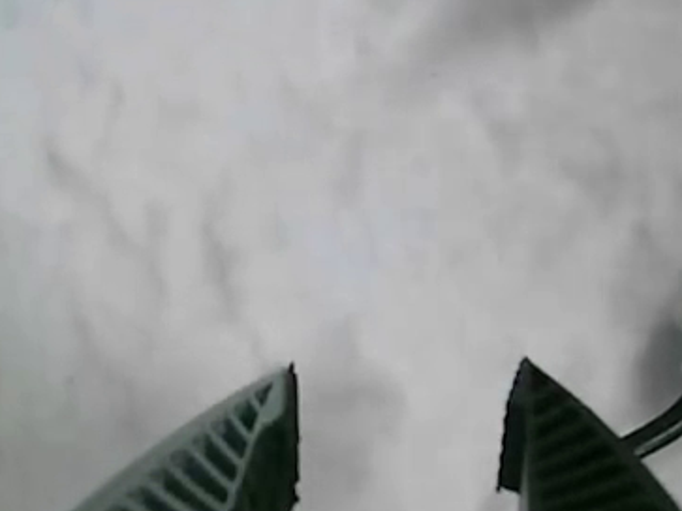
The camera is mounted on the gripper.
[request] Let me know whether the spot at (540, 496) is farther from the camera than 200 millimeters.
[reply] no
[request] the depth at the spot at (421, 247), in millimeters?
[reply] It's 181 millimeters away.
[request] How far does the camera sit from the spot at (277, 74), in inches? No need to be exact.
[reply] It's 8 inches away.
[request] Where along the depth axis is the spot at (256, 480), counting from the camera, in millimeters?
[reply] It's roughly 105 millimeters from the lens.
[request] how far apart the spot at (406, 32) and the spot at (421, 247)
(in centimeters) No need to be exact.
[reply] About 5 centimeters, straight-line.
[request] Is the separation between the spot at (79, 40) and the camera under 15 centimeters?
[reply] no
